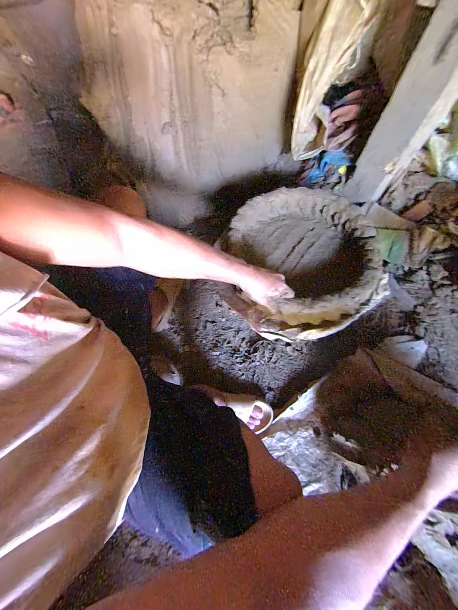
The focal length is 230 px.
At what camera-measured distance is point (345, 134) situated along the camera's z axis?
65.2 centimetres

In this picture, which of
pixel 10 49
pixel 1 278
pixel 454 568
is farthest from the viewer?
pixel 10 49

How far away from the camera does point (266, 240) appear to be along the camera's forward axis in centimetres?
62.4

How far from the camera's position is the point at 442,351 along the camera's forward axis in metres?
0.558

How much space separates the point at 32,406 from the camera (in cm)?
18.8

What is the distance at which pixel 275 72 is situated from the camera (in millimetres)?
588

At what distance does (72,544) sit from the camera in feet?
0.565

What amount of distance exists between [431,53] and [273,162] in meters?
0.398

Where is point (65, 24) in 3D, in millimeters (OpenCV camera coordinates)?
(-570, -979, 789)

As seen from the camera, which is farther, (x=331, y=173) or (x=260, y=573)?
(x=331, y=173)

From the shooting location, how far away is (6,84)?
5.496 ft

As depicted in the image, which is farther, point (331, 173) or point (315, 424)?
point (331, 173)

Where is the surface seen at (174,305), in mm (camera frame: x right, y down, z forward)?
(-199, 2, 823)

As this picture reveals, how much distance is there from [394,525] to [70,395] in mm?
350

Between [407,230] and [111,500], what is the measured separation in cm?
81.6

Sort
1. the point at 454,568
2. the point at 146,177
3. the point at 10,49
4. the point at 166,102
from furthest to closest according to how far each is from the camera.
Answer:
the point at 10,49, the point at 146,177, the point at 166,102, the point at 454,568

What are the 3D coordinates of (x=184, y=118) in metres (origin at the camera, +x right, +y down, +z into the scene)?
(-0.124, -0.524, 0.634)

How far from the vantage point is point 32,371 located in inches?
7.80

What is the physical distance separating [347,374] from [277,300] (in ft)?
1.039

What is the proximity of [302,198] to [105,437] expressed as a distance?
2.110ft

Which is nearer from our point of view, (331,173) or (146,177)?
(331,173)

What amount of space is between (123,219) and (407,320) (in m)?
0.700

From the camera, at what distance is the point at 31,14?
86.6cm
